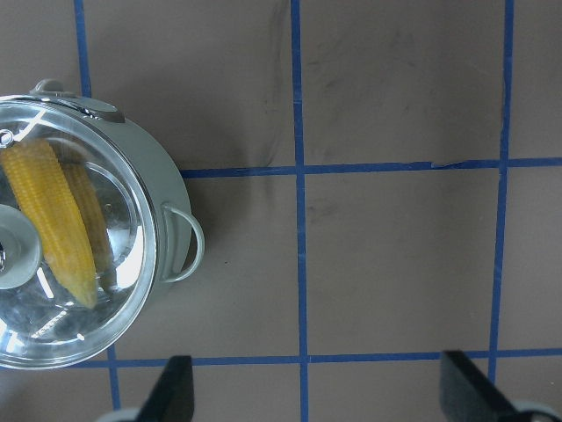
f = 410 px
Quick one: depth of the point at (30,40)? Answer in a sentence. Looking through the camera, the point at (30,40) is about 45.7 centimetres away.
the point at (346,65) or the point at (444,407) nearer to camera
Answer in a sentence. Of the point at (346,65) and the point at (444,407), the one in front from the camera's view is the point at (444,407).
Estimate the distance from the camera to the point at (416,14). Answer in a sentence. In camera coordinates, the point at (416,14) has a depth of 44.7 centimetres.
